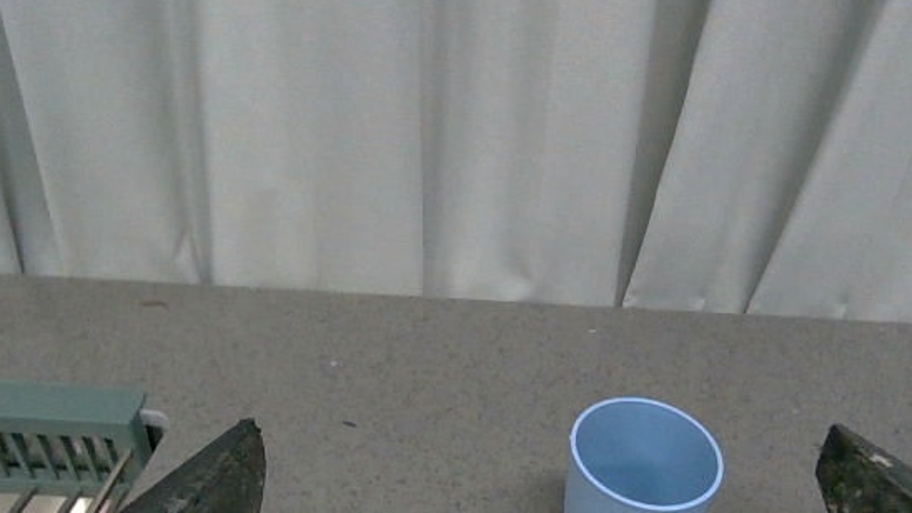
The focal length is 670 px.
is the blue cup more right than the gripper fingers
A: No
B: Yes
B
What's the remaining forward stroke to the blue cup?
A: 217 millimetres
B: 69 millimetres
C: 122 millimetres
A
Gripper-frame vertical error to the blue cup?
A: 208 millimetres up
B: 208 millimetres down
B
